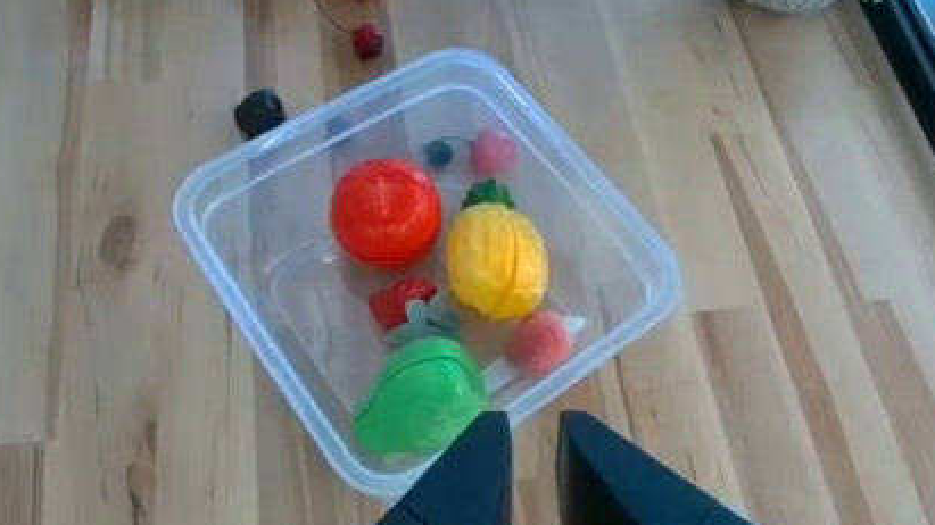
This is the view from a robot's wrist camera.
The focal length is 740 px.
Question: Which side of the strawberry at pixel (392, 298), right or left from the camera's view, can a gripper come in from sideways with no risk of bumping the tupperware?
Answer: right

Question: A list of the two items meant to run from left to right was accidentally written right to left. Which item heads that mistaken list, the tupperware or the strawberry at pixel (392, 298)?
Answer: the strawberry

